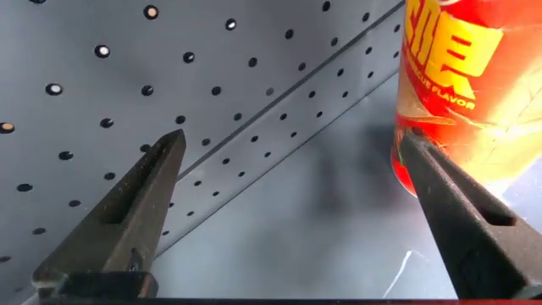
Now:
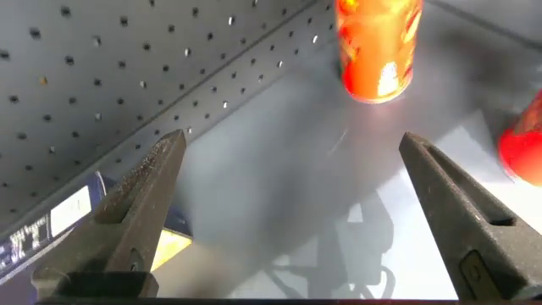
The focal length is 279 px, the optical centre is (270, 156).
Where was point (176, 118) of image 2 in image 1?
hidden
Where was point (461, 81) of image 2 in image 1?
out of view
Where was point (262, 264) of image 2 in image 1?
out of view
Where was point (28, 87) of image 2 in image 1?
out of view
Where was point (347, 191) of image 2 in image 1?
out of view
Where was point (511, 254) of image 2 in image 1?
on the gripper
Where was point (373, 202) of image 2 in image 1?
out of view
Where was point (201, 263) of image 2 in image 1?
out of view
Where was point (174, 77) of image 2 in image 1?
hidden
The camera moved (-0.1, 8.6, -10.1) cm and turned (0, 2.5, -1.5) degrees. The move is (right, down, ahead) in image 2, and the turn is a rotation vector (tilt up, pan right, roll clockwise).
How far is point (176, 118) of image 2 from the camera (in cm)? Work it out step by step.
Match in image 1: hidden, so can't triangulate
Depth ≈ 28.7 cm
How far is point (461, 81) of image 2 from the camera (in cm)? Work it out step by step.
Match in image 1: out of view, so can't triangulate
Depth ≈ 25.1 cm
